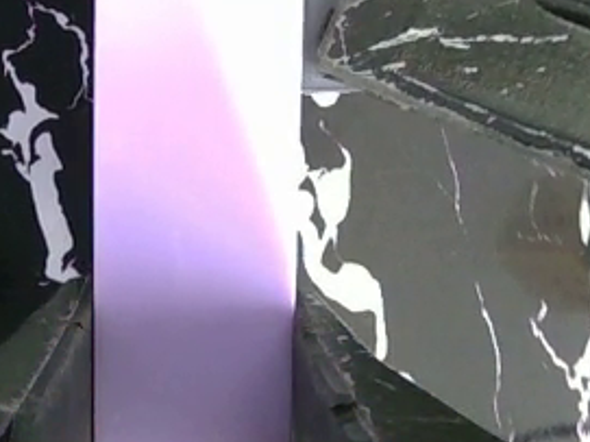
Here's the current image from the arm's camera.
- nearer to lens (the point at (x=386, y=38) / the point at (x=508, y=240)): the point at (x=386, y=38)
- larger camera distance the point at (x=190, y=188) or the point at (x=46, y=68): the point at (x=46, y=68)
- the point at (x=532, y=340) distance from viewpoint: 30.2 cm
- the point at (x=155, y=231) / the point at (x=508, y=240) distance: 18.2 cm
